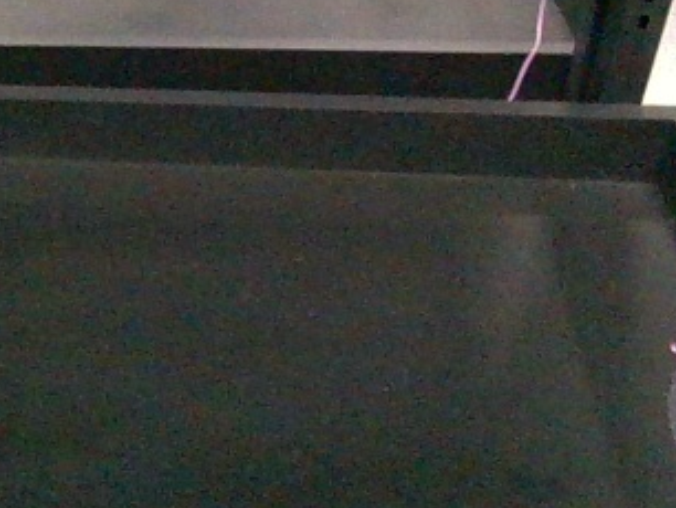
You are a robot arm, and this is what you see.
In this image, the depth of pixel (632,365) is roughly 685 millimetres.
Pixel (451,27) sits 1105 millimetres from the camera.
Of pixel (429,442) and pixel (593,325), the more remote from the camera is pixel (593,325).
The depth of pixel (374,473) is 591 millimetres.
